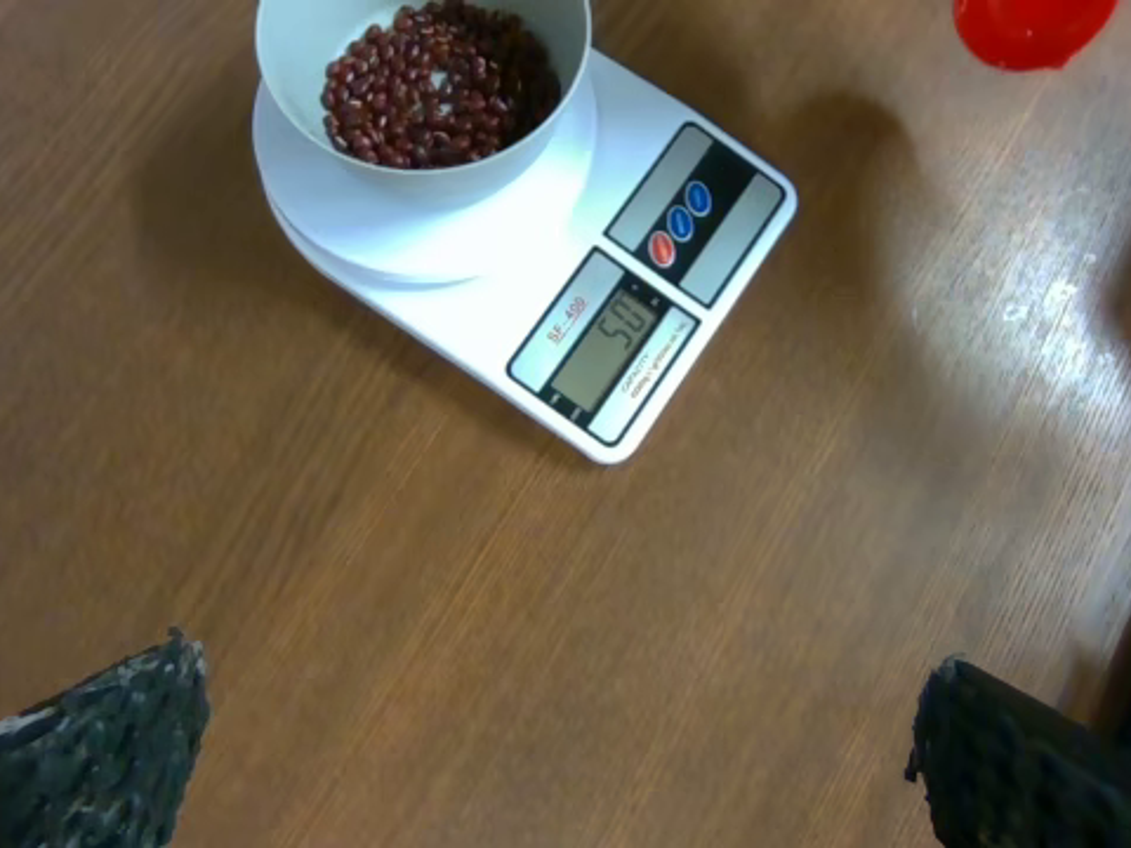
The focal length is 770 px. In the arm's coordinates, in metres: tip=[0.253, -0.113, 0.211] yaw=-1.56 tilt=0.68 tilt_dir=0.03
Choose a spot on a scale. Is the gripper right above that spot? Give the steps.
Scale: pixel (632, 283)
Going straight down, the gripper lands at: (577, 632)
Gap right in the image ~ 0.022 m
Gap up in the image ~ 0.143 m
Image right, in the arm's axes = (cos(yaw), sin(yaw)) = (cos(-1.56), sin(-1.56)) = (0.011, -1.000)
Image up, in the arm's axes = (-sin(yaw), cos(yaw)) = (1.000, 0.011)
Move = gap right * image right + gap up * image up = 0.022 * (0.011, -1.000) + 0.143 * (1.000, 0.011) = (0.143, -0.020) m
Target = tip + move = (0.253, -0.113) + (0.143, -0.020) = (0.396, -0.133) m
Length of the move = sqrt(0.143**2 + (-0.020)**2) = 0.144 m
Lined up (within 0.02 m)? 0.144 >= 0.02, so no
